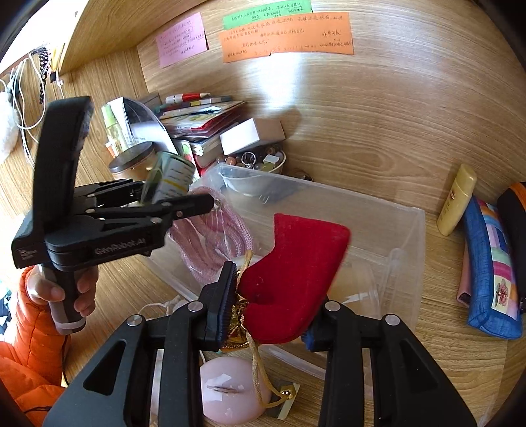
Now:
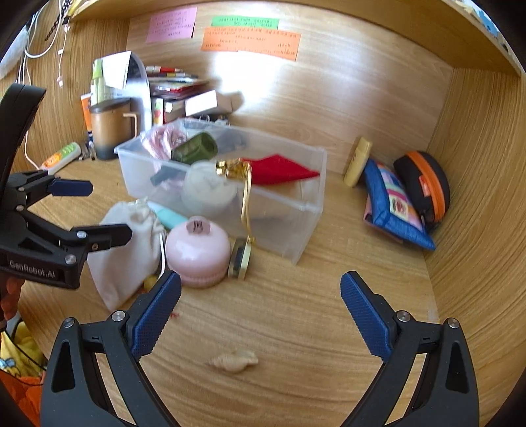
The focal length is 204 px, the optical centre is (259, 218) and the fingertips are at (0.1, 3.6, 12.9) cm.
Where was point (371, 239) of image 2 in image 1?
[462, 332]
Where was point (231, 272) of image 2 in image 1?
[272, 409]
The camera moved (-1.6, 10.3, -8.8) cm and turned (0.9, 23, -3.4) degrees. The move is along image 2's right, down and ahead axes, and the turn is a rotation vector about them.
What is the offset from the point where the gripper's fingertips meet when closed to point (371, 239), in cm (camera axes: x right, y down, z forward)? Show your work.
Same point in image 1: (462, 332)
Lens distortion: too large to triangulate
Depth by eye ≈ 26.8 cm
Right of the camera ≈ 16.5 cm
Down from the camera ≈ 3.1 cm
From the fingertips = (right, down, depth) − fingertips = (16.5, 3.1, 26.8) − (0.1, 3.6, 12.9) = (16.4, -0.5, 13.9) cm
If I closed now, would that point be between the fingertips? no
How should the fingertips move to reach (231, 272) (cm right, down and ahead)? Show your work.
Same point in image 1: (272, 409)
Lens distortion: too large to triangulate
Depth by eye ≈ 18.4 cm
Right of the camera = (x − centre x) × depth ÷ focal length = (231 − 259) × 18.4 ÷ 204 = -2.5 cm
Down from the camera = (y − centre y) × depth ÷ focal length = (272 − 218) × 18.4 ÷ 204 = 4.9 cm
From the fingertips = (right, down, depth) − fingertips = (-2.5, 4.9, 18.4) − (0.1, 3.6, 12.9) = (-2.6, 1.3, 5.5) cm
If I closed now, would that point be between the fingertips? no
